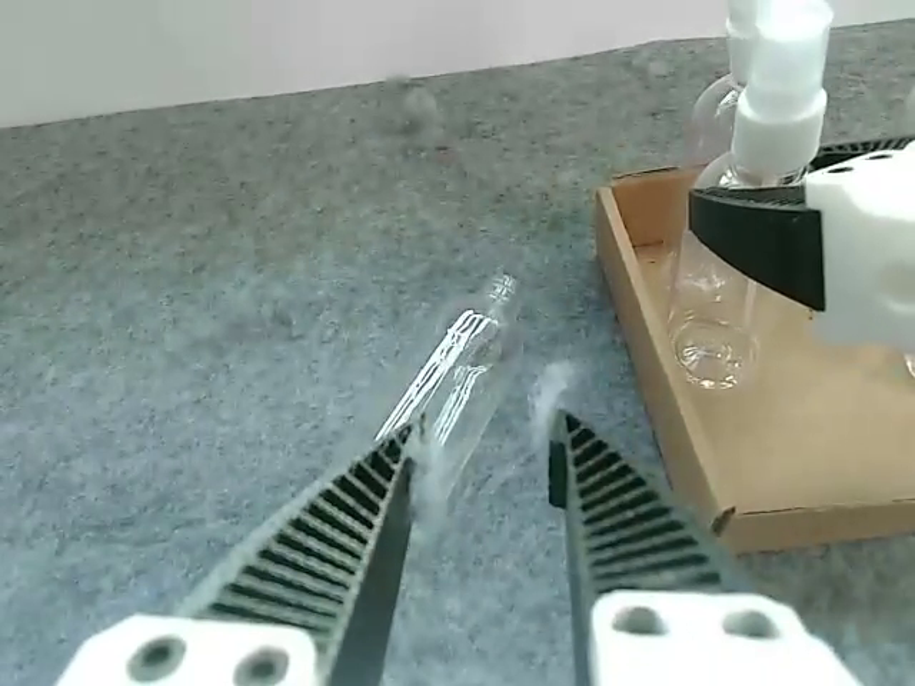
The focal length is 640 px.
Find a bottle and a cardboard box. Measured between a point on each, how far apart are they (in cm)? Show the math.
Bottle: at (468, 363), depth ≈ 28.3 cm
Cardboard box: at (798, 458), depth ≈ 24.1 cm
Gap in the image plane ≈ 12.6 cm
Depth gap = 28.3 − 24.1 = 4.2 cm
Straight-line distance = √(gap in the image plane² + depth gap²) = √(12.6² + 4.2²) = 13.3 cm
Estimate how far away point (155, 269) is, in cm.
33.7
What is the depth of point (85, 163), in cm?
39.9
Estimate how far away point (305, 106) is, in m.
0.415
